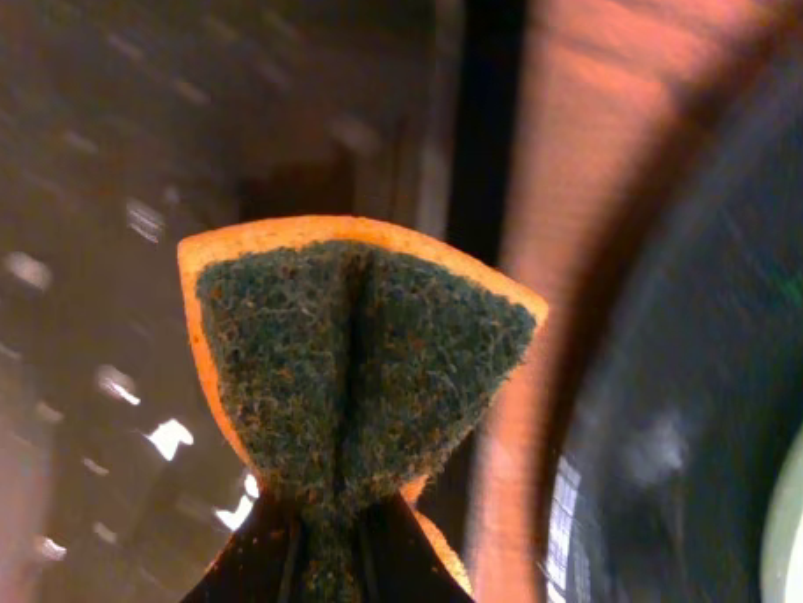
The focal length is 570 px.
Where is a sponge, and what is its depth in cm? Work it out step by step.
Position in the image: (364, 331)
Endpoints: (185, 288), (442, 463)
Size in pixels = sqrt((442 - 185)**2 + (463 - 288)**2) = 311 px
Actual size ~ 4.5 cm
Distance from the camera = focal length * actual size / size in pixels = 570 * 4.5 / 311 = 8.2 cm
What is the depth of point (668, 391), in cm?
16.1
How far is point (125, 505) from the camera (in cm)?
15.8
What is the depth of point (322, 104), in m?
0.14
